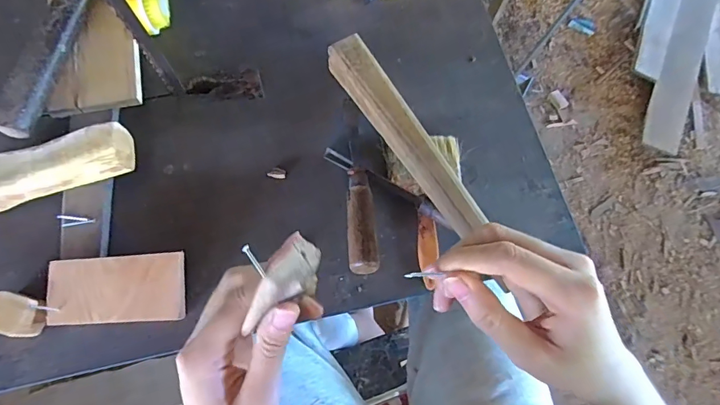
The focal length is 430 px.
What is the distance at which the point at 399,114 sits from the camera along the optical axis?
505mm

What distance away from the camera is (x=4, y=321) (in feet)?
1.379

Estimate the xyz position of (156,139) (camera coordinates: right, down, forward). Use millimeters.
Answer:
(-255, -79, 539)

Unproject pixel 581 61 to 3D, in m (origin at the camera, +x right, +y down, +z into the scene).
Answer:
(0.836, -0.530, 1.640)

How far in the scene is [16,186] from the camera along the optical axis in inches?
18.35

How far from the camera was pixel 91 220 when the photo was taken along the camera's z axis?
1.578 ft

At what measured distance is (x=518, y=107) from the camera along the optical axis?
59.6 centimetres

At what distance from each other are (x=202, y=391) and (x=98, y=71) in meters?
0.468

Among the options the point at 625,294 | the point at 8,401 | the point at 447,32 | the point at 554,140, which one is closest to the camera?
the point at 447,32

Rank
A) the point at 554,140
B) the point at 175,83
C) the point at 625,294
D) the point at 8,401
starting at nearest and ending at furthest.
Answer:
1. the point at 175,83
2. the point at 8,401
3. the point at 625,294
4. the point at 554,140

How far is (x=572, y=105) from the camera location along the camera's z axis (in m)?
1.548

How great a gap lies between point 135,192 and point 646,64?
68.70 inches

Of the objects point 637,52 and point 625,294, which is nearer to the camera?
point 625,294

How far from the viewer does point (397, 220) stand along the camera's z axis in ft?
1.691

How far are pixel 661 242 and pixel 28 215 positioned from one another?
1.607 meters

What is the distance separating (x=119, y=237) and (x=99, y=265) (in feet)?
0.162

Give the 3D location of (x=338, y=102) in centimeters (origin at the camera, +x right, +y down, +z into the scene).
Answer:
(-2.9, -13.1, 56.9)

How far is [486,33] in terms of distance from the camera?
627 mm

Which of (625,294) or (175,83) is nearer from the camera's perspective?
(175,83)

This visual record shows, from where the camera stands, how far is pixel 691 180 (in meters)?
1.454

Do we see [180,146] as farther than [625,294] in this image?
No

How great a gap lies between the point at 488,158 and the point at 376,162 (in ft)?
0.481

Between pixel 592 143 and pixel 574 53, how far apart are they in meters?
0.385
